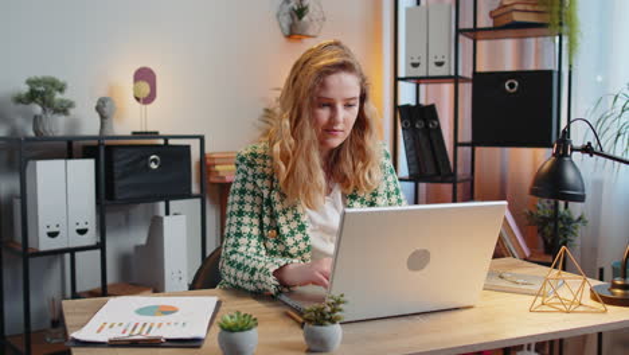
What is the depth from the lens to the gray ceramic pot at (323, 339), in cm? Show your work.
Edges: (303, 336), (342, 336)
Real span parallel to the image plane ≈ 6.8 cm
Apparent span = 342 − 303 = 39 px
Focal length ≈ 670 px
Depth = focal length × real span / apparent span = 670 × 6.8 / 39 = 116.8 cm
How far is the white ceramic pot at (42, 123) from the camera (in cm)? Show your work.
Edges: (32, 124), (55, 124)
Real span parallel to the image plane ≈ 9.3 cm
Apparent span = 55 − 32 = 23 px
Depth = focal length × real span / apparent span = 670 × 9.3 / 23 = 270.9 cm
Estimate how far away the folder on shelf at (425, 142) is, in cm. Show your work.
Edges: (417, 105), (429, 178)
Real span parallel to the image plane ≈ 37.0 cm
Apparent span = √((429 − 417)² + (178 − 105)²) = 74 px
Depth = focal length × real span / apparent span = 670 × 37.0 / 74 = 335.0 cm
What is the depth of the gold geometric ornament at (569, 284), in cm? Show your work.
Edges: (529, 309), (607, 309)
Real span parallel to the image plane ≈ 17.8 cm
Apparent span = 607 − 529 = 78 px
Depth = focal length × real span / apparent span = 670 × 17.8 / 78 = 152.9 cm
